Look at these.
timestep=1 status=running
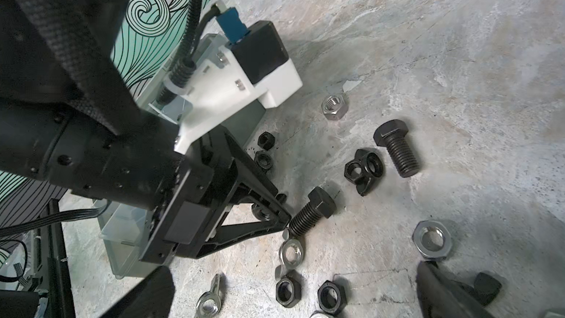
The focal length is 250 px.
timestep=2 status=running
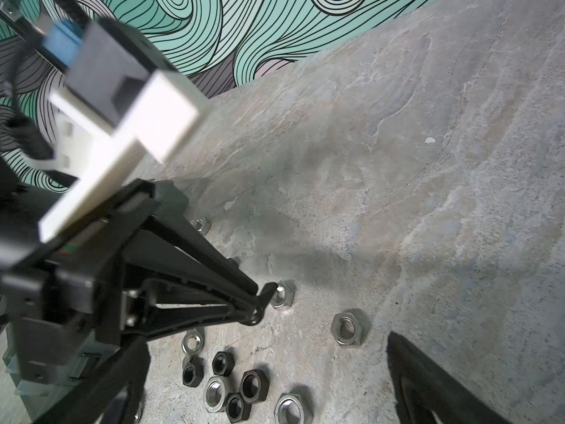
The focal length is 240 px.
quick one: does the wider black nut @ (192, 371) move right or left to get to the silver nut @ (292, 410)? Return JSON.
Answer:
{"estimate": "right"}
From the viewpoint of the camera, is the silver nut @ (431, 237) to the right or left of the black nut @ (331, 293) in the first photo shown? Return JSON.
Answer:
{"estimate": "right"}
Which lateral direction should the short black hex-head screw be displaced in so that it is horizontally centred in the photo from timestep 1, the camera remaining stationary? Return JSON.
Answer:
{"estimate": "left"}
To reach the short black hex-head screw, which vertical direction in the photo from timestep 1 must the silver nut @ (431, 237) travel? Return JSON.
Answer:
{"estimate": "up"}
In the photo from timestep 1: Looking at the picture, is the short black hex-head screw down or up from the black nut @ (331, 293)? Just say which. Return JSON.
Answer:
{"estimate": "up"}
